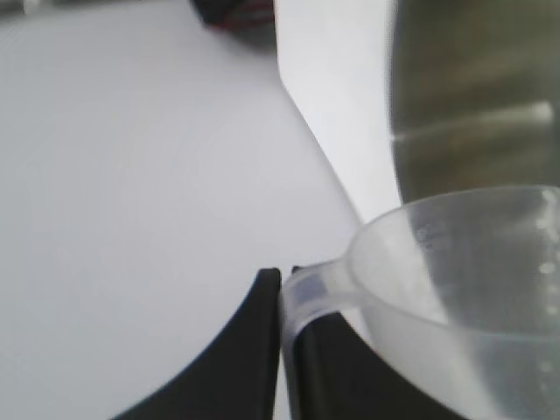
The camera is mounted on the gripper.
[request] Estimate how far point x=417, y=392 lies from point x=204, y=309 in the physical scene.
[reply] 38 centimeters
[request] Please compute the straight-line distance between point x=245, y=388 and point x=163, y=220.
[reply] 42 centimeters
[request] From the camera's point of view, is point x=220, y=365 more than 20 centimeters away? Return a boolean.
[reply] False
